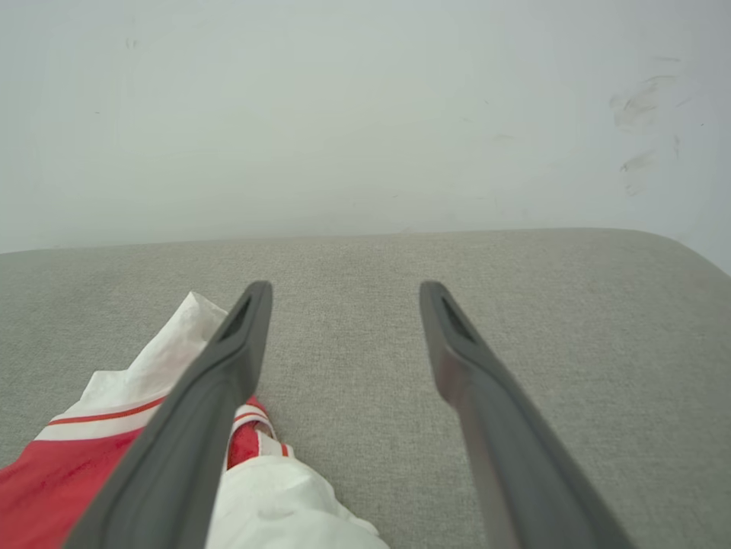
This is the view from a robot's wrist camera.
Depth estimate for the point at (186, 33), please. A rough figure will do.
51 cm
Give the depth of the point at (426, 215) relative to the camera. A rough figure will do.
65 cm
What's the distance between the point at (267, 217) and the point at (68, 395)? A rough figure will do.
44 cm
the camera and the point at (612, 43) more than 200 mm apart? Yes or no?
yes
